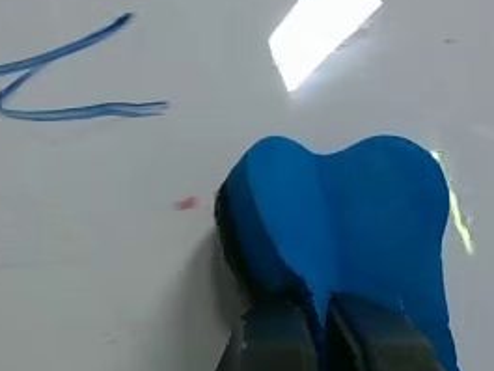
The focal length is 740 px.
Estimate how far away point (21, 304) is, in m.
0.121
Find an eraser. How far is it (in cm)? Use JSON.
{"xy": [345, 232], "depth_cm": 11.0}
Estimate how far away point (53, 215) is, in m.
0.126
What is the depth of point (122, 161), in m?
0.130
